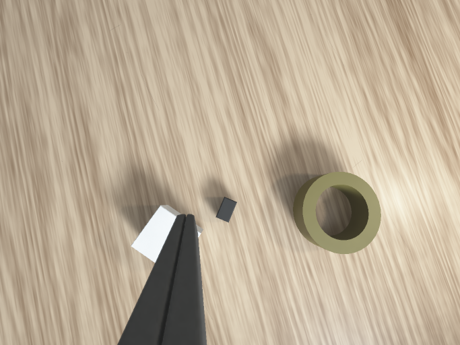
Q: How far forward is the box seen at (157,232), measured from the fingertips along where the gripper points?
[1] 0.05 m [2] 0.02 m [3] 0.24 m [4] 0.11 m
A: 4
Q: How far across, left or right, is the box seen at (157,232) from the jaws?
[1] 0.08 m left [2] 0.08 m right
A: 1
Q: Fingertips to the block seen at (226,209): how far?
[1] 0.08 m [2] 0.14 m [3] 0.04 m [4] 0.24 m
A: 4
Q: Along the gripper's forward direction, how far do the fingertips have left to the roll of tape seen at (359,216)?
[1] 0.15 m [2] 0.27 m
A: 1
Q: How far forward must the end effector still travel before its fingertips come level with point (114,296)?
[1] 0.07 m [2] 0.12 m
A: 1
